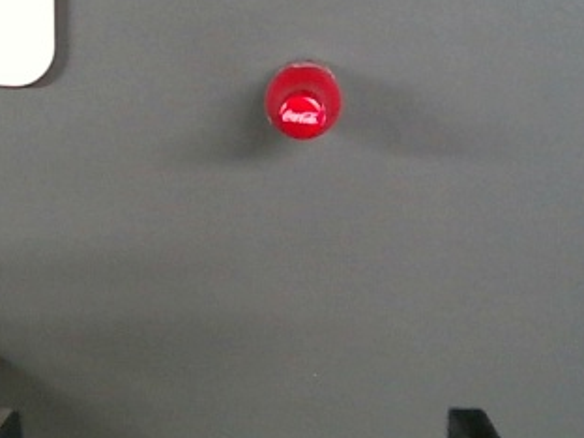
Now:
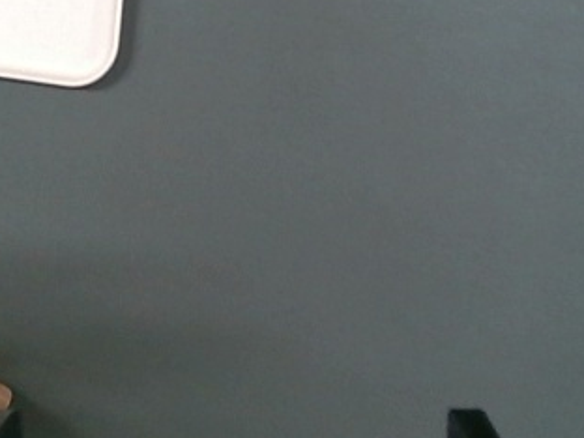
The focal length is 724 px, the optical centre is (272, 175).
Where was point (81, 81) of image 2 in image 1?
[24, 81]
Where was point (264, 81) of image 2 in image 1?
[185, 68]
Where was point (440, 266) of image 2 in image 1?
[354, 218]
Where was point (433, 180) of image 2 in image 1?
[340, 143]
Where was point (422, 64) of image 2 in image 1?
[320, 42]
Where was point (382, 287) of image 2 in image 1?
[305, 240]
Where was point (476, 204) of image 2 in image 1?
[380, 162]
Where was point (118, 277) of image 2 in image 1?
[75, 249]
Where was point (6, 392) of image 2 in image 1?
out of view
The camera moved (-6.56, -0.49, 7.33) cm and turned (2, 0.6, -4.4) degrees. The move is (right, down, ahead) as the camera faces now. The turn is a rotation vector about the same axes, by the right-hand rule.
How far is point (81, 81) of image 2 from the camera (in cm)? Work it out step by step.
Same point in image 1: (24, 81)
Lens distortion: small
Corrected for the turn = (24, 81) rotated by (-2, -0.6, 4.4) degrees = (24, 87)
Shift in x = 24 - 81 = -57 px
Pixels from centre = 24 - 272 = -248 px
Depth = (focal length * move right - pixels from centre * move ahead) / shift = (724 * (-6.56) - (-248) * 7.33) / (-57) = (-4749.44 - (-1817.84)) / (-57) = -2931.6 / (-57) = 51.4 cm
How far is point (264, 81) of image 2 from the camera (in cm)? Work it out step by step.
Same point in image 1: (185, 68)
Lens distortion: small
Corrected for the turn = (185, 68) rotated by (-2, -0.6, 4.4) degrees = (185, 87)
Shift in x = 185 - 264 = -79 px
Pixels from centre = 185 - 272 = -87 px
Depth = (focal length * move right - pixels from centre * move ahead) / shift = (724 * (-6.56) - (-87) * 7.33) / (-79) = (-4749.44 - (-637.71)) / (-79) = -4111.73 / (-79) = 52.0 cm
